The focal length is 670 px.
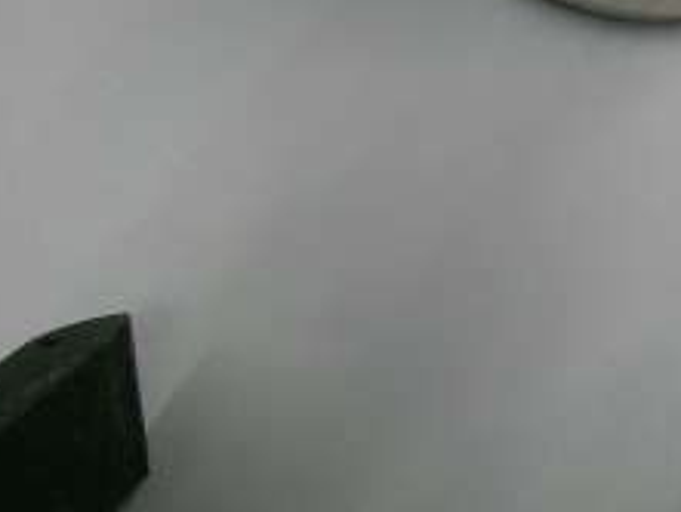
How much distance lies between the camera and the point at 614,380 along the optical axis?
0.311ft

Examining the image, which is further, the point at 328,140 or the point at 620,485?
the point at 328,140

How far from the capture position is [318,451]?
0.312ft

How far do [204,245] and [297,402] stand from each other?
0.03m

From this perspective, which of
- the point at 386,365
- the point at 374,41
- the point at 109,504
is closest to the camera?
the point at 109,504

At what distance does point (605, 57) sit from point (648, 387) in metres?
0.06

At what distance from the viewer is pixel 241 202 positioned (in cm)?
11.4

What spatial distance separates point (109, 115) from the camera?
0.12m

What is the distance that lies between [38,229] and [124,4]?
49mm

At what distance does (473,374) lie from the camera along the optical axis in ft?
0.32

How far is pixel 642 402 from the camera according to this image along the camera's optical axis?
93 mm

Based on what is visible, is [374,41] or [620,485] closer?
[620,485]

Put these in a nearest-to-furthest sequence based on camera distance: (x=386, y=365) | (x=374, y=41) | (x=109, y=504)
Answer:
(x=109, y=504) → (x=386, y=365) → (x=374, y=41)

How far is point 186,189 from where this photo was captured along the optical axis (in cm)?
11.6

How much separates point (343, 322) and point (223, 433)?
0.079 feet

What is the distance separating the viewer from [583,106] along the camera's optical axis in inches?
4.56

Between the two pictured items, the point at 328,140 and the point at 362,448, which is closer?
the point at 362,448

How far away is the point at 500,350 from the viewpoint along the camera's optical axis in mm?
99

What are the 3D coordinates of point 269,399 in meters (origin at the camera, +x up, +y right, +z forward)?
(-0.021, -0.010, 0.099)

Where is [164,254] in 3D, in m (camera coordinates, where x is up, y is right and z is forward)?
(0.000, -0.028, 0.111)

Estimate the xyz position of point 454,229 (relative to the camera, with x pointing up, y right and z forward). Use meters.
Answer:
(0.004, 0.019, 0.108)

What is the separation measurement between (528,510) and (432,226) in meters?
0.05

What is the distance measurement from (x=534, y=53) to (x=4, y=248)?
97 mm
